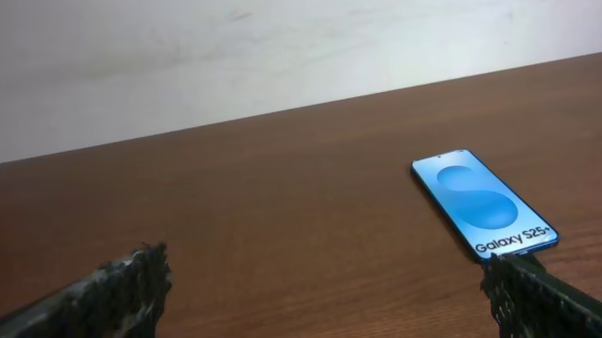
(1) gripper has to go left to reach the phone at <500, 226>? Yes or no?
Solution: No
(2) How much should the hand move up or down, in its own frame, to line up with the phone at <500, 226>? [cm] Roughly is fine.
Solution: Down by 13 centimeters.
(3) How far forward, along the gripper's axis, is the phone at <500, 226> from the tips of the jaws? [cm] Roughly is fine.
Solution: Approximately 18 centimeters.
